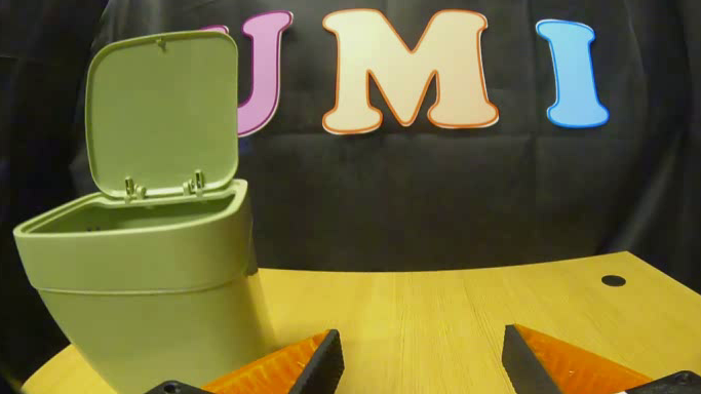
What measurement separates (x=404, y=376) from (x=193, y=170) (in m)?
0.377

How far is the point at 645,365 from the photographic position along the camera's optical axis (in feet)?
0.806

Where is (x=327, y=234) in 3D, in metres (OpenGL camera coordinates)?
(-0.049, -0.090, -0.691)

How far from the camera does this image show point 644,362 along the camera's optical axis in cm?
25.2

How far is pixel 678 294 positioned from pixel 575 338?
0.275 m

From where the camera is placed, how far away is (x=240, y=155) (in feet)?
2.237

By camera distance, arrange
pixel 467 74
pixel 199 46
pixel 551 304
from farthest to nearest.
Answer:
pixel 467 74 → pixel 551 304 → pixel 199 46

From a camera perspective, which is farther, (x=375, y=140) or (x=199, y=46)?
(x=375, y=140)

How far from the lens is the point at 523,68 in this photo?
54.4 centimetres

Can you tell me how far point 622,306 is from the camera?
0.389 meters

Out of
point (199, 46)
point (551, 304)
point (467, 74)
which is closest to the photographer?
point (199, 46)

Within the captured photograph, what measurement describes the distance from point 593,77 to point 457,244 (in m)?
0.517

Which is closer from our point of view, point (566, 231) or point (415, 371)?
point (415, 371)

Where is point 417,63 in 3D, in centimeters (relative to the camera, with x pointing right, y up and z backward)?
(12.0, 29.7, -58.2)

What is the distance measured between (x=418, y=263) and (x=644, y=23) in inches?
34.46

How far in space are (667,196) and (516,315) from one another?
0.520 meters

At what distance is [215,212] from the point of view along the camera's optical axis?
0.354 metres

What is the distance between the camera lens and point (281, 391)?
3.66 inches

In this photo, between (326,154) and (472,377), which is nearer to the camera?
(472,377)

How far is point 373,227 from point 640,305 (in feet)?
1.821

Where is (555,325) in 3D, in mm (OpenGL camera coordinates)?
(305, -235, -400)

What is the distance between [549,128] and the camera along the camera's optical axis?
55.9 centimetres

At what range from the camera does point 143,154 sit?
0.320 metres
